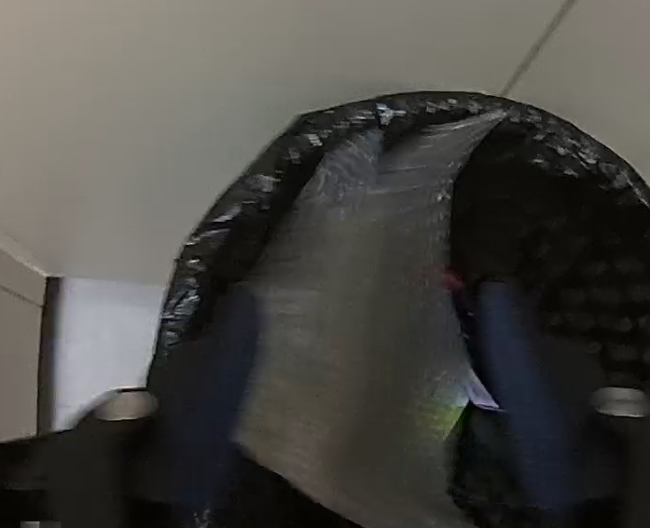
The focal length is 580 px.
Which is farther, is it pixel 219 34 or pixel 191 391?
pixel 219 34

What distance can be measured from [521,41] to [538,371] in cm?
18.0

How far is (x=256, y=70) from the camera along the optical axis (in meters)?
0.25

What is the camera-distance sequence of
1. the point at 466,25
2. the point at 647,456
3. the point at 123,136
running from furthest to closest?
the point at 123,136
the point at 466,25
the point at 647,456

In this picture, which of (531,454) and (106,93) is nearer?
(531,454)

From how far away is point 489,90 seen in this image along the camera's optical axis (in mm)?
263

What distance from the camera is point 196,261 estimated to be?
0.23m

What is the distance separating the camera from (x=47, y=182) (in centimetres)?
39.1

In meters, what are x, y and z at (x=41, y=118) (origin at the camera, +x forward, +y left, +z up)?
(0.292, 0.163, 0.076)

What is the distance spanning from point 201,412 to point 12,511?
36 mm

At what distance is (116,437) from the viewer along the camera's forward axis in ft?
0.25

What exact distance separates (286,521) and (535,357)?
21.4 cm

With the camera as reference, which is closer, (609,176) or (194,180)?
(609,176)

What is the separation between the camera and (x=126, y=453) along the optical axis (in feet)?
0.25

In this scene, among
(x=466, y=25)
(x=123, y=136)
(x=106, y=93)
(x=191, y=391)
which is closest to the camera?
(x=191, y=391)

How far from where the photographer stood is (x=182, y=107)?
281 millimetres

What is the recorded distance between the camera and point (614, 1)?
19.0cm

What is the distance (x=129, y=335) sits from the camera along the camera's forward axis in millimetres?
814

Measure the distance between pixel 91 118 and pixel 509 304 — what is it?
0.26m

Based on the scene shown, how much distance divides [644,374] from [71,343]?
0.75 metres

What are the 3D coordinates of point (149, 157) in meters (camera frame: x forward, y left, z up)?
(0.345, 0.111, 0.064)

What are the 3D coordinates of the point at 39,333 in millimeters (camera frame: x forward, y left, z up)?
(722, 392, -109)

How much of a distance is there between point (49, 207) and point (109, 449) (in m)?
0.43
